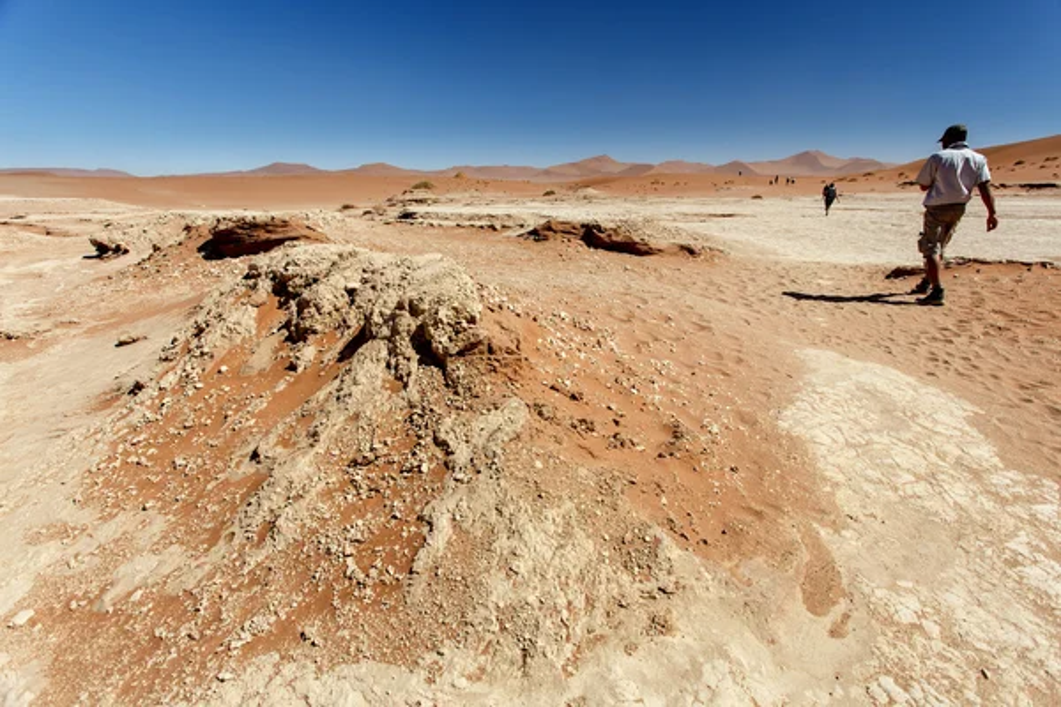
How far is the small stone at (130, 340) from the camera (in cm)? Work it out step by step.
Endpoints: (114, 345), (145, 336)
Real size ~ 36.4 cm
Apparent size = sqrt((145 - 114)**2 + (345 - 336)**2) = 32 px
Focal length ~ 510 px
Distance = focal length * real size / apparent size = 510 * 36.4 / 32 = 580.1 cm
